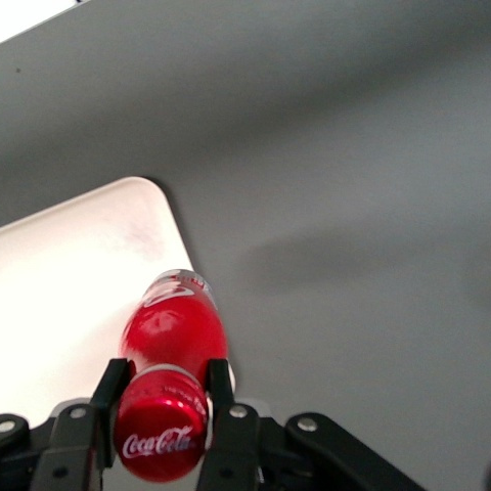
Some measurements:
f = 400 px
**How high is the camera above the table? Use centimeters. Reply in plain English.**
The camera is at 40.5 cm.

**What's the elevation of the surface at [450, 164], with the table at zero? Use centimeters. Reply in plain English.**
Its height is 0.0 cm.

